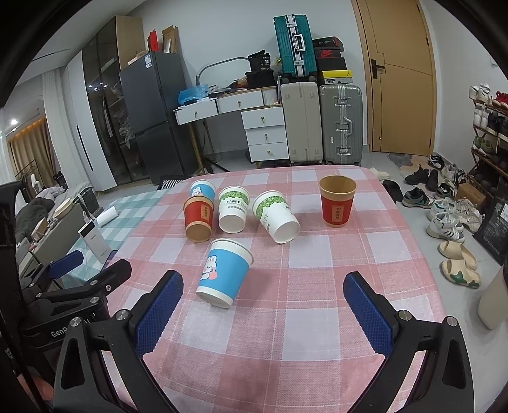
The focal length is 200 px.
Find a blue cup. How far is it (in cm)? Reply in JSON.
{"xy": [228, 261], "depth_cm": 26.2}
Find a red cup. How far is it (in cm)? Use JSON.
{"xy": [339, 188], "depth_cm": 37.0}
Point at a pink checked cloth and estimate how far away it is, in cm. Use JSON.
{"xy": [290, 347], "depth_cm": 20.5}
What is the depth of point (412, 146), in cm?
182.6
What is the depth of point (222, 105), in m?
1.451
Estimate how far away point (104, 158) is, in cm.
196.6
